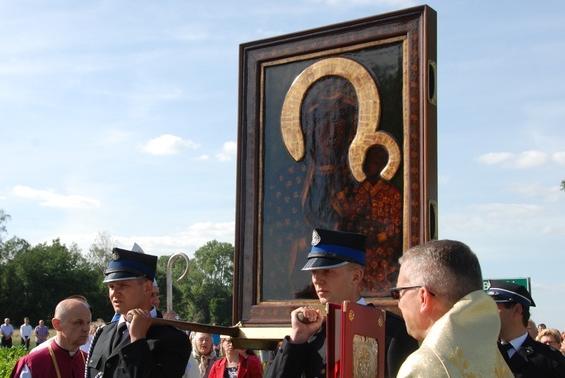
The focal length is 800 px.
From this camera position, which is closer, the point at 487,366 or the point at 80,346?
the point at 487,366

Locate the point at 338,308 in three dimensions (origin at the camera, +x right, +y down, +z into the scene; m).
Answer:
(0.22, 0.48, 3.19)

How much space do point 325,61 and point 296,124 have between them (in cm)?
45

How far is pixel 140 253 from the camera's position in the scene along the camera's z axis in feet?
16.1

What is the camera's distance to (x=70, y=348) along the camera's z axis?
641cm

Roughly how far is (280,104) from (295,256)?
40.4 inches

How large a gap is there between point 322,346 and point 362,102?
1.72m

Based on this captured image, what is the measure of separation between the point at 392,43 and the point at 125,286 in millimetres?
2225

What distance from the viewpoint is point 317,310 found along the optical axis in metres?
3.98

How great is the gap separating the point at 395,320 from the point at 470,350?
1.25 meters

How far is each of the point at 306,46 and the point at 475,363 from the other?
3145 millimetres

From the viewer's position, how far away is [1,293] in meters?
67.4

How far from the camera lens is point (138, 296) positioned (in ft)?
16.0

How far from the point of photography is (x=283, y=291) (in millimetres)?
5123

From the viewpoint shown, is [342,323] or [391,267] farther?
[391,267]

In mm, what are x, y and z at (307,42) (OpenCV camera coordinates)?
(165, -967, 5333)

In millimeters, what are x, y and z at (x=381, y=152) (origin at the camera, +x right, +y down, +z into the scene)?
(607, -224, 4952)

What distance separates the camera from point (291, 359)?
12.7 ft

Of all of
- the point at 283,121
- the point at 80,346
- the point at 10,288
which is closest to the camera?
the point at 283,121

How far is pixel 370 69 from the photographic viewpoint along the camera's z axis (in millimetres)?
5054

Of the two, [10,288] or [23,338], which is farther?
[10,288]

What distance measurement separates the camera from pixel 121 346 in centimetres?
450

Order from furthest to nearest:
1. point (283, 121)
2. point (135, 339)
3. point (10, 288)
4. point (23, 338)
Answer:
point (10, 288)
point (23, 338)
point (283, 121)
point (135, 339)
